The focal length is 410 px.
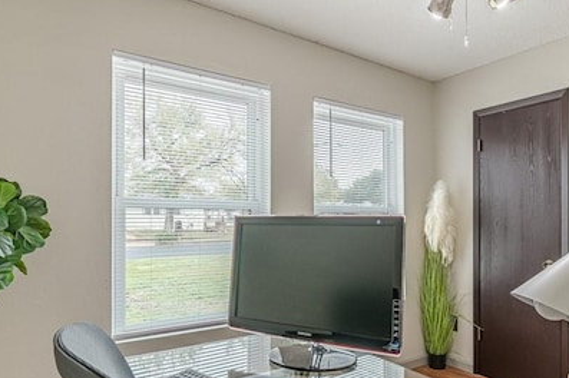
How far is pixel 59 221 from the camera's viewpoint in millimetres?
2117

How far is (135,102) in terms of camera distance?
7.81ft

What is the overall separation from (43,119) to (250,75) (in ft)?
3.62

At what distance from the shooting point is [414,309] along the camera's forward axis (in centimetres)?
324

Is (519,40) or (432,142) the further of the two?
(432,142)

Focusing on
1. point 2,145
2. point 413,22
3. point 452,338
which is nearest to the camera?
point 2,145

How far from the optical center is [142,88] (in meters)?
2.39

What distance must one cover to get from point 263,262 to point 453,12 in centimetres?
188

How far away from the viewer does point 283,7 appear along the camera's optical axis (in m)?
2.51

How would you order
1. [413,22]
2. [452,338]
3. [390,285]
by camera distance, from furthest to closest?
[452,338]
[413,22]
[390,285]

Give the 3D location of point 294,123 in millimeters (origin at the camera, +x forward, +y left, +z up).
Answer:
(2781, -85, 422)

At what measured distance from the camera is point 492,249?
296cm

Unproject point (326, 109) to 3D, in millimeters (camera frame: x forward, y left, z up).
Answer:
(3012, -318, 566)

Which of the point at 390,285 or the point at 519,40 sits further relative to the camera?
the point at 519,40

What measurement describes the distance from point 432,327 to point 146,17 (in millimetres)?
2890

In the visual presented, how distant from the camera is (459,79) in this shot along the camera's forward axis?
335 cm

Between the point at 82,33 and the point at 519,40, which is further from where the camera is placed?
the point at 519,40

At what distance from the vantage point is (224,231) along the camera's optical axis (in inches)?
100

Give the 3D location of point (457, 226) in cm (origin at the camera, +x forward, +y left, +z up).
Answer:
(325, -145, -32)

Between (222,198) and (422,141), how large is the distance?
186cm

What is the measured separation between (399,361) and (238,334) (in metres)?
1.42

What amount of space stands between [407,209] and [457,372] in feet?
4.56

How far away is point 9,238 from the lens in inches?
62.9
